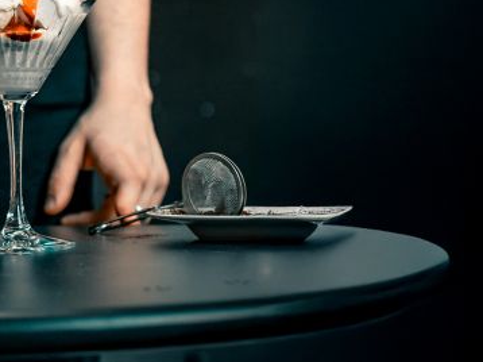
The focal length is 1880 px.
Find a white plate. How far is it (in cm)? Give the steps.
Position in the image: (257, 222)
Endpoints: (151, 216), (348, 208)
Size in the image = √((348 - 151)² + (216 - 208)²) = 197 px
Real size ≈ 13.9 cm
Depth = focal length × real size / size in the image = 1880 × 13.9 / 197 = 132.6 cm
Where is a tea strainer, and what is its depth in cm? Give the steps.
Position in the image: (197, 192)
Endpoints: (88, 233), (242, 176)
Size in the image = √((242 - 88)² + (233 - 176)²) = 164 px
Real size ≈ 12.2 cm
Depth = focal length × real size / size in the image = 1880 × 12.2 / 164 = 139.9 cm
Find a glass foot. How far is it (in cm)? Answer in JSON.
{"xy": [16, 243], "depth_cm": 131.0}
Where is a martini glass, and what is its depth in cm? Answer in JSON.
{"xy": [14, 80], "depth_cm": 136.1}
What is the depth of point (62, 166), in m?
1.563
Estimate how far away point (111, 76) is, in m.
1.600
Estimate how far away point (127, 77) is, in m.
1.598
